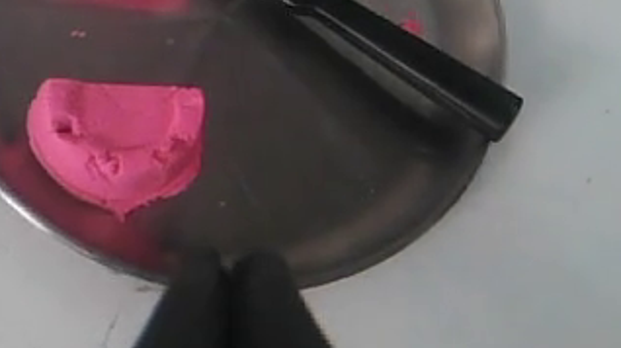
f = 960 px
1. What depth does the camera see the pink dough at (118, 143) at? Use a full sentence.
Measured from the camera, the pink dough at (118, 143) is 367 millimeters away.
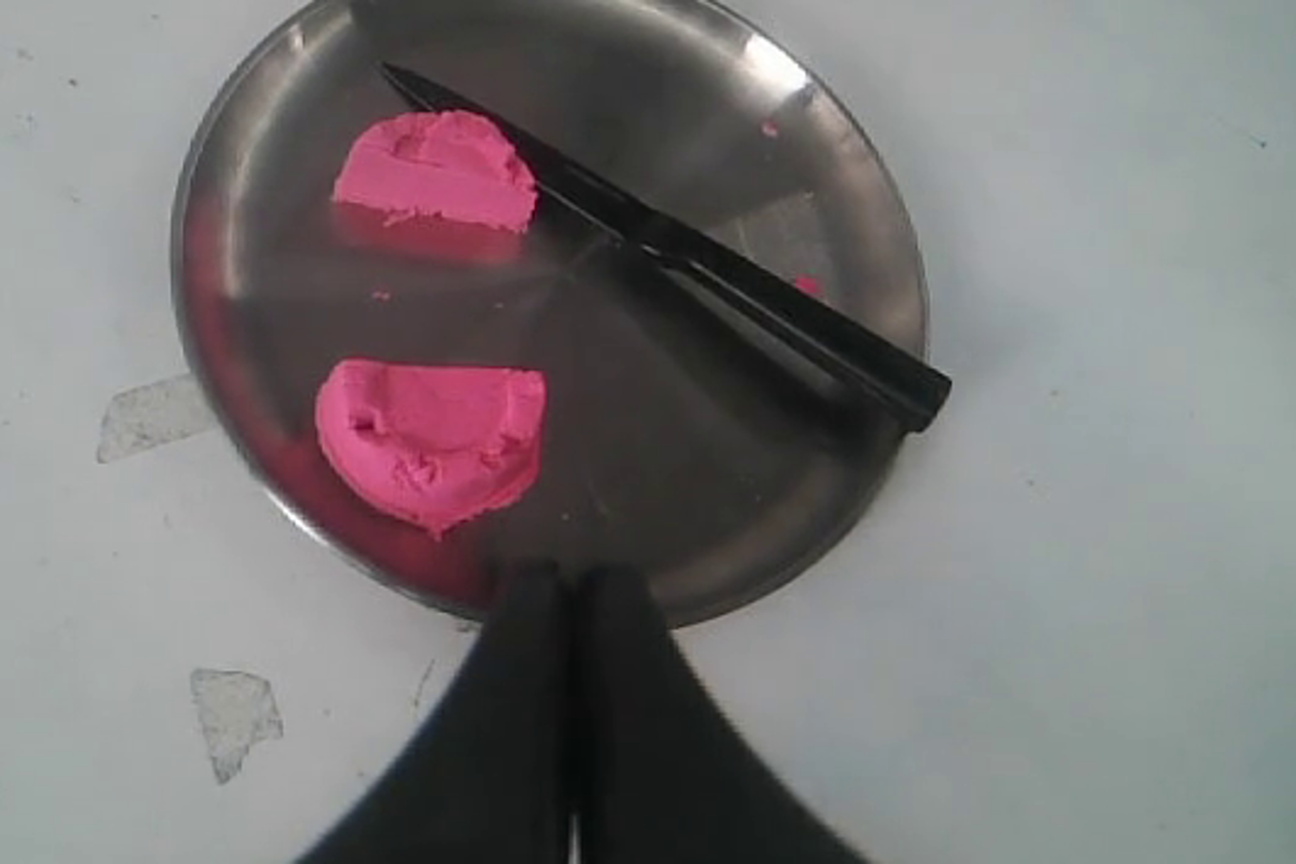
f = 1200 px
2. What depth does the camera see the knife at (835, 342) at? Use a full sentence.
Measured from the camera, the knife at (835, 342) is 406 millimeters away.
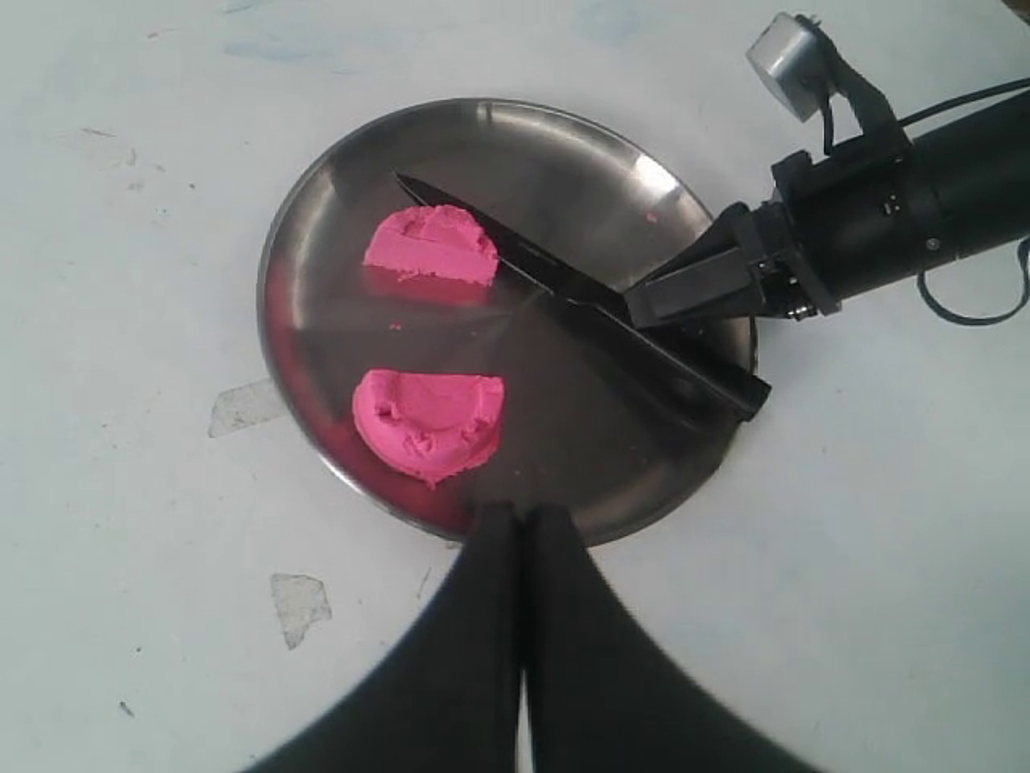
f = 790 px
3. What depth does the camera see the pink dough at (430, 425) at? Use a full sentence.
Measured from the camera, the pink dough at (430, 425) is 355 millimeters away.
